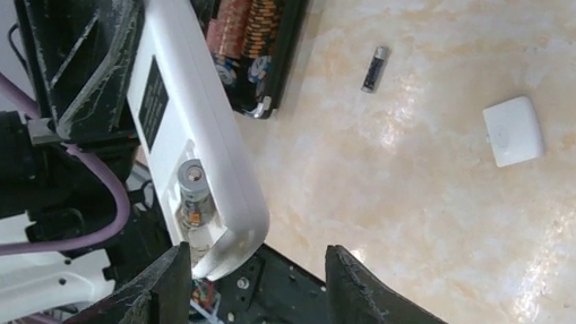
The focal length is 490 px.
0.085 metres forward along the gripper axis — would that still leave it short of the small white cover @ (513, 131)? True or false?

true

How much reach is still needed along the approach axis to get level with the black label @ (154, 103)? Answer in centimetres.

4.7 centimetres

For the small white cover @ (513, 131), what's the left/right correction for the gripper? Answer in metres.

0.195 metres to the right

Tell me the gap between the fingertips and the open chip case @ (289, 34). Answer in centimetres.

38.9 centimetres

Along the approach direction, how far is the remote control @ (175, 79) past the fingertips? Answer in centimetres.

3.8 centimetres

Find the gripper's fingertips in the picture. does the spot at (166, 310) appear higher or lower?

lower

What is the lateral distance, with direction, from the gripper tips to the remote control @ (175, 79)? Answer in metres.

0.024 metres to the left

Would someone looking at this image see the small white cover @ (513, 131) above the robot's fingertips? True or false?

true

